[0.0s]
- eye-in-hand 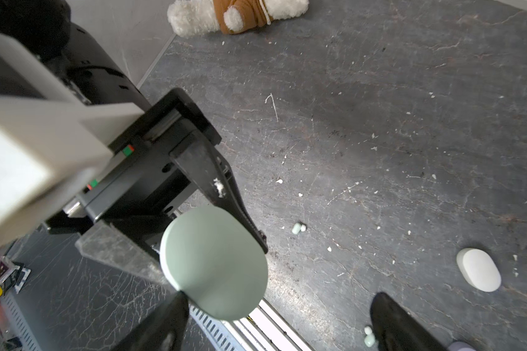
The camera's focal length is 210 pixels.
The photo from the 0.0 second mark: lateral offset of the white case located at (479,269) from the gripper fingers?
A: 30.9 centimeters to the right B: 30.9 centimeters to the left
A
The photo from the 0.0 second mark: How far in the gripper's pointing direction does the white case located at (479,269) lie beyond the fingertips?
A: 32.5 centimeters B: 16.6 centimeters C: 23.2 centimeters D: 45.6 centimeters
B
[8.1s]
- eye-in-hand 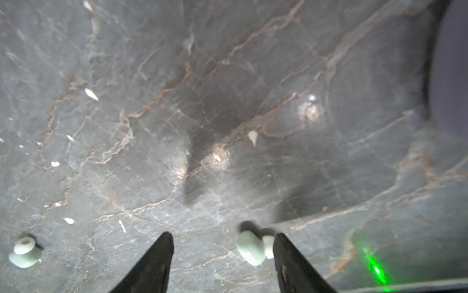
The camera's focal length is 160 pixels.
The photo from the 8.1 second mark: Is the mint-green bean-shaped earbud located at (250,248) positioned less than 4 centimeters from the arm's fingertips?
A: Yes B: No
A
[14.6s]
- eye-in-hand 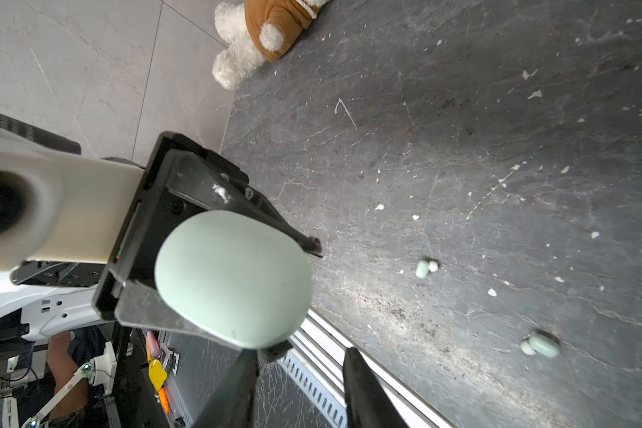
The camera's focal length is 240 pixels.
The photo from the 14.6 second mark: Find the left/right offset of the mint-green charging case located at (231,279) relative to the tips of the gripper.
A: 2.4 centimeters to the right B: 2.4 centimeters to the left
B
